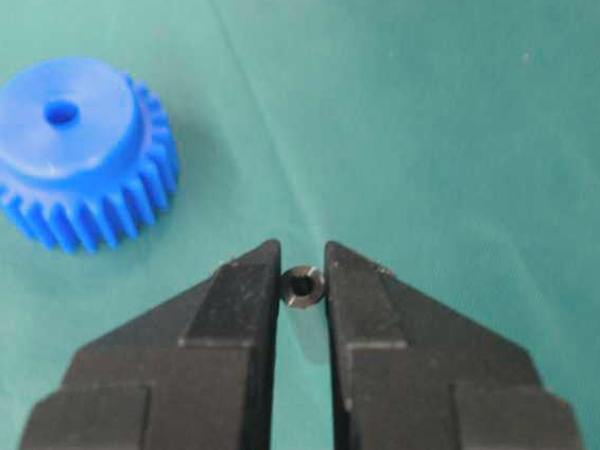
1. 20 centimeters — is point (x=294, y=86) closer than that to the camera? True or false?
false
2. Is the camera closer to point (x=325, y=214) than to the shaft @ (x=303, y=286)? True or false?
false
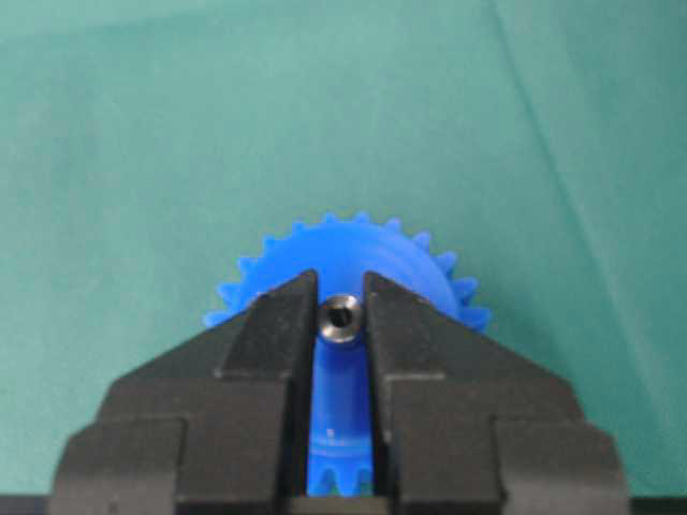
3. 3 centimeters — is point (x=146, y=427) closer than that to the camera? True or false?
false
4. Is the camera closer to the shaft @ (x=340, y=319) than to point (x=222, y=126)? True or false?
true
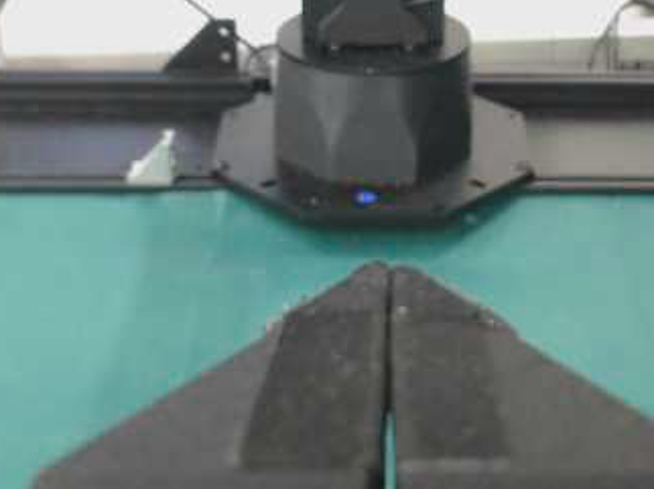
5. 200 centimeters — is point (x=295, y=151) closer than that to the camera? True or false?
true
6. Is the camera closer to point (x=21, y=366) than to point (x=303, y=179)? True or false?
true
